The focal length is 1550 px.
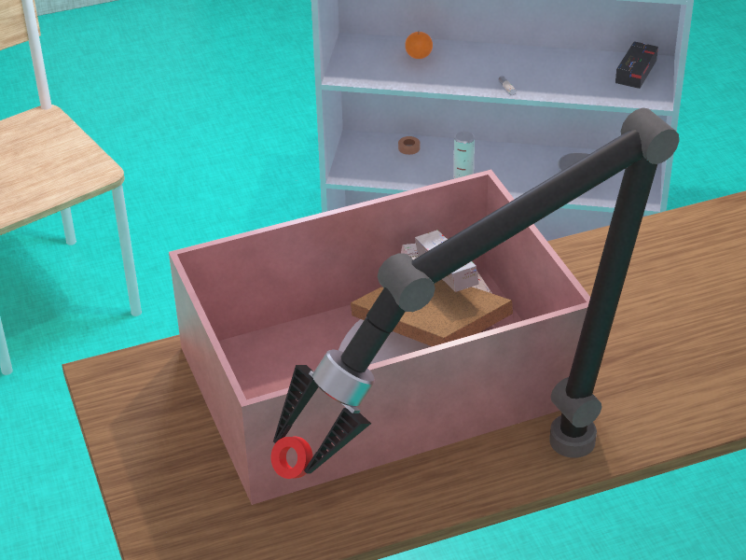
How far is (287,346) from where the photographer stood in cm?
275.0

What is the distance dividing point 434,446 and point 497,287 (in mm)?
423

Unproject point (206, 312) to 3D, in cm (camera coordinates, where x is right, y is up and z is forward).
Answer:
(-29.2, -5.6, 271.3)

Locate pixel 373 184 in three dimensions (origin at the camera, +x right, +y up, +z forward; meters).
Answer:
(0.001, 0.250, 4.049)

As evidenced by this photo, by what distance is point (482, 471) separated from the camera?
2.517 metres

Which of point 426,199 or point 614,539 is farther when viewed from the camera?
point 614,539

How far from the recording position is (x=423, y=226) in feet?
9.133

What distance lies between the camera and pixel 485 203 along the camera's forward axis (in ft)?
9.206

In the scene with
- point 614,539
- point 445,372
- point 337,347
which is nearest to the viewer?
point 445,372

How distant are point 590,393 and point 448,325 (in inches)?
10.39

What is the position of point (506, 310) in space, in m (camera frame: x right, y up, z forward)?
(0.227, -0.051, 2.626)

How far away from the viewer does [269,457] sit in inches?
95.30

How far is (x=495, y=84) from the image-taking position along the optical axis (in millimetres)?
3843

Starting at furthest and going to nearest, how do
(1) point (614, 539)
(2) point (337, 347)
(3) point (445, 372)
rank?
(1) point (614, 539) → (2) point (337, 347) → (3) point (445, 372)

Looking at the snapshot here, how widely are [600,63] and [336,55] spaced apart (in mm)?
670

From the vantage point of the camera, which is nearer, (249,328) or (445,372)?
(445,372)

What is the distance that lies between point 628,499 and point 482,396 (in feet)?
4.019

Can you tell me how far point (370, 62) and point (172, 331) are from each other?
88.5 cm

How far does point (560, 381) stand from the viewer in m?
2.501

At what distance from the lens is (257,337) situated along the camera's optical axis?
277.0 cm

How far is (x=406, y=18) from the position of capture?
156.88 inches

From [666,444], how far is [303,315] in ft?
2.267

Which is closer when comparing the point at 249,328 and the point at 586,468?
the point at 586,468
